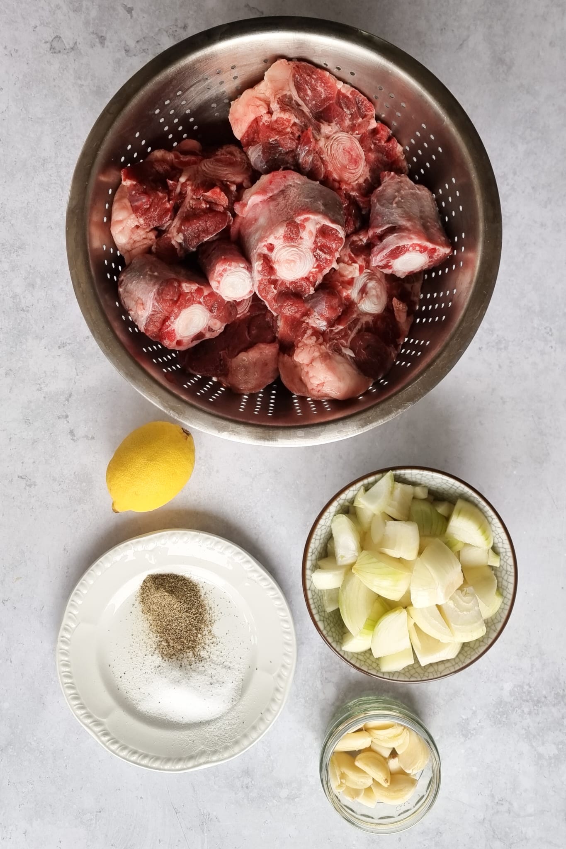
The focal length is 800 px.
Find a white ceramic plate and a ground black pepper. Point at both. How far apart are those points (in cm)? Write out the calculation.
White ceramic plate: at (163, 688), depth ≈ 62.7 cm
Ground black pepper: at (176, 615), depth ≈ 61.7 cm
Gap in the image plane ≈ 6.0 cm
Depth gap = 62.7 - 61.7 = 1.0 cm
Distance = sqrt(gap in the image plane^2 + depth gap^2) = sqrt(6.0^2 + 1.0^2) = 6.1 cm
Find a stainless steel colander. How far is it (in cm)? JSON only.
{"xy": [203, 115], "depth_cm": 51.8}
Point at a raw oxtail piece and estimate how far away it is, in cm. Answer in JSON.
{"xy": [316, 133], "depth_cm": 50.8}
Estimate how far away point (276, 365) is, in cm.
53.7
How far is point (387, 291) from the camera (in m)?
0.532
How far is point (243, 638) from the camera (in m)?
0.624
